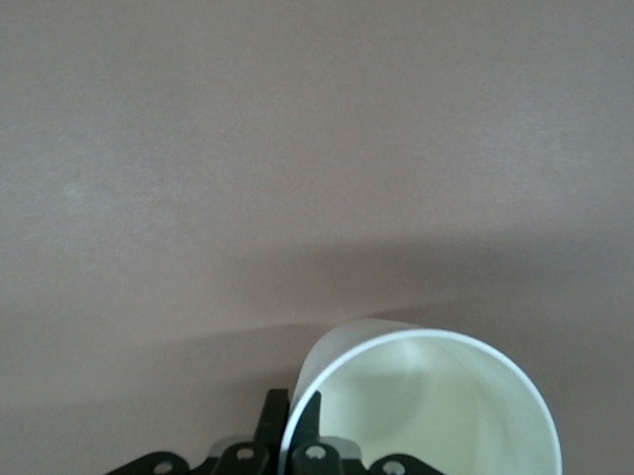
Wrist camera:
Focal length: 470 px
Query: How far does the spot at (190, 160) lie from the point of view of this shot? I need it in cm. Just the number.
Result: 22.3
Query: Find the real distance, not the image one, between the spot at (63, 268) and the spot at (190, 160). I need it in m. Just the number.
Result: 0.078
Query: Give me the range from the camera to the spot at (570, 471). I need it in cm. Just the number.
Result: 23.9
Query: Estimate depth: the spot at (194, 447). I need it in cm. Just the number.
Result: 22.3
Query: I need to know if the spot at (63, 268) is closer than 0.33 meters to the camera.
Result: yes
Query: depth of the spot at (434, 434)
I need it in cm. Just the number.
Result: 18.8
